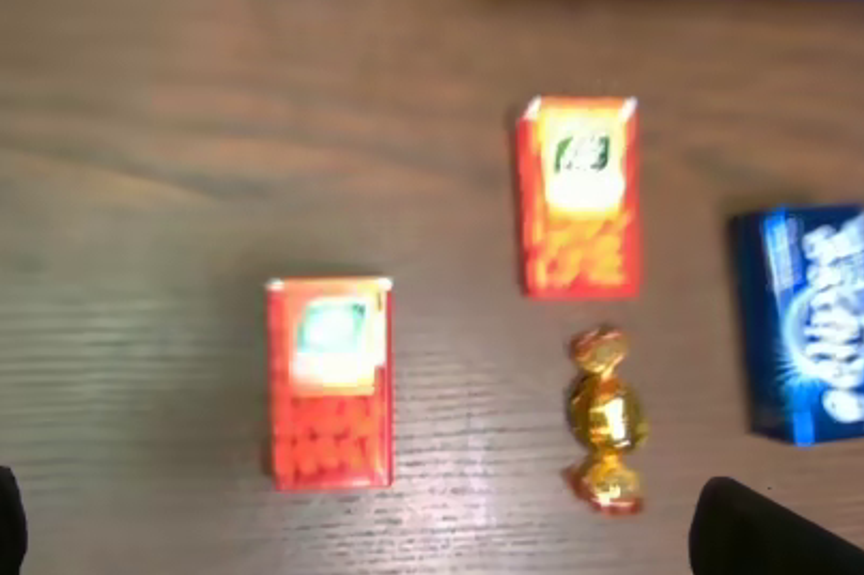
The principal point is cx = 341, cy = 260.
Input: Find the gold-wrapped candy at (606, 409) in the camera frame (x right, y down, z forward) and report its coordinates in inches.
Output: (3.3, 1.9, 8.8)
